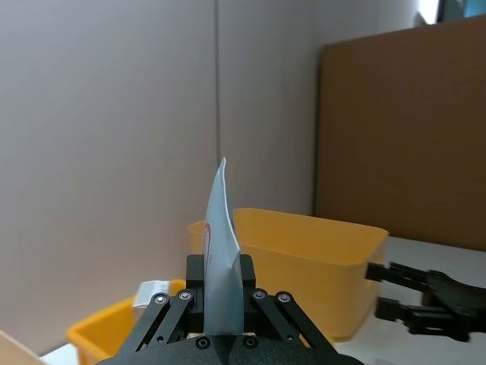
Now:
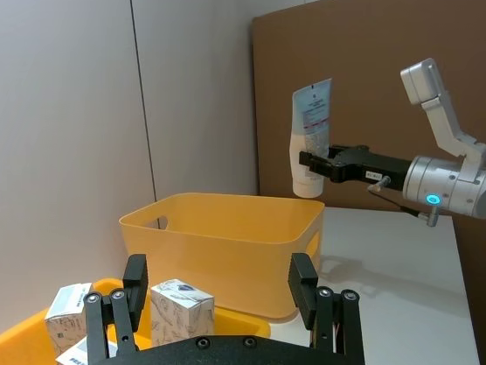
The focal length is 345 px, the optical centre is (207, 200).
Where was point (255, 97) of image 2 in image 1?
[319, 121]
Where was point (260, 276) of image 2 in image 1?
[320, 293]
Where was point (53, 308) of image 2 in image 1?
[138, 298]
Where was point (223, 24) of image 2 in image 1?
[295, 52]
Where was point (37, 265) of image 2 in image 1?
[117, 260]
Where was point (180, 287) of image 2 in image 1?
hidden
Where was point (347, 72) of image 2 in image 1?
[417, 103]
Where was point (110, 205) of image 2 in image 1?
[181, 213]
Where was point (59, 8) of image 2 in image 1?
[159, 37]
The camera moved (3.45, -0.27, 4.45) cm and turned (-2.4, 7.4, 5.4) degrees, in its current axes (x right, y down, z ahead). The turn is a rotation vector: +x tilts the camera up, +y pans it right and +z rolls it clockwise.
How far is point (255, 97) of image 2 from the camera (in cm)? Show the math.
In image 1: (319, 121)
Lens distortion: small
Without the rotation = (319, 121) rotated by (2.4, -7.4, -5.4) degrees = (264, 100)
Disparity in x = 264 - 255 = 9 px, too small to triangulate
Estimated depth ≈ 99.6 cm
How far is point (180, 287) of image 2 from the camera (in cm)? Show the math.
In image 1: hidden, so can't triangulate
Estimated depth ≈ 35.0 cm
